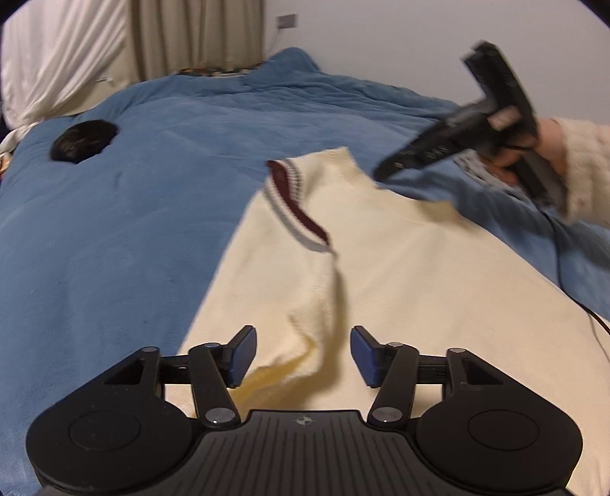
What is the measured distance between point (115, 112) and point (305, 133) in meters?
1.03

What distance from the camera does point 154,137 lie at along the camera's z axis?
549 millimetres

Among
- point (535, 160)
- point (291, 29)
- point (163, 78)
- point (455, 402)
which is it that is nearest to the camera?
point (455, 402)

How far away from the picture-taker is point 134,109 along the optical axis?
2.898 ft

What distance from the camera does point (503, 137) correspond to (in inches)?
8.21

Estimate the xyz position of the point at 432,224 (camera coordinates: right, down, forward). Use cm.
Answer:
(14.1, -4.7, 29.6)

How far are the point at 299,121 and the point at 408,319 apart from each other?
1.420 feet

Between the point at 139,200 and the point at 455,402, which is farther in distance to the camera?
the point at 139,200

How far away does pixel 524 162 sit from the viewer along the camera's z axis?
0.22 metres

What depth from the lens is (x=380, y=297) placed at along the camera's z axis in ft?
0.78

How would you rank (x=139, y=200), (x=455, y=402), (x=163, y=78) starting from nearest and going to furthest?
(x=455, y=402)
(x=139, y=200)
(x=163, y=78)

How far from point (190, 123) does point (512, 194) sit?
0.67 meters

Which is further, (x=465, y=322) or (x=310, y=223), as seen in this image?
(x=310, y=223)

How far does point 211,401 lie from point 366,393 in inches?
5.66

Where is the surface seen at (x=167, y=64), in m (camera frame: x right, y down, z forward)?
(-0.793, -1.146, 1.173)

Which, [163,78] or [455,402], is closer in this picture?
[455,402]

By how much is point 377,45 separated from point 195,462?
1.43 metres

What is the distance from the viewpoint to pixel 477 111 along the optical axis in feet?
0.67

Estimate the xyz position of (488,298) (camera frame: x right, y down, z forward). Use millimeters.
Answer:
(168, 30, 225)

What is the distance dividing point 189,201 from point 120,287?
0.15 metres

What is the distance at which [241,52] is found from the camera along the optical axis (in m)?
1.39

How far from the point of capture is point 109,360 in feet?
0.61

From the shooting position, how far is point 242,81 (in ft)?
4.03
